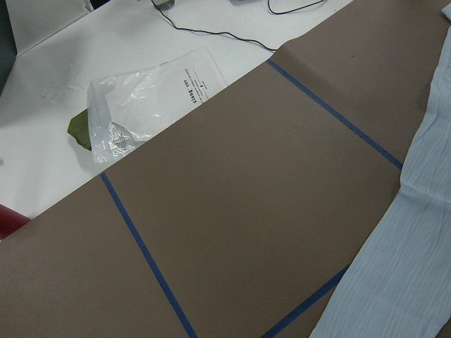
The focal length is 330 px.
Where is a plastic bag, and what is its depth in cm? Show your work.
Position in the image: (132, 105)
Edge pixels: (89, 124), (225, 84)
Apparent span = √((225 - 89)² + (124 - 84)²) = 142 px
Physical span ≈ 34.0 cm
Distance from the camera = focal length · physical span / apparent span = 330 · 34.0 / 142 = 79.0 cm
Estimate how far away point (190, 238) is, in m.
0.527
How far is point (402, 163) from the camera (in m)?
0.515
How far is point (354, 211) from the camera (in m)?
0.495
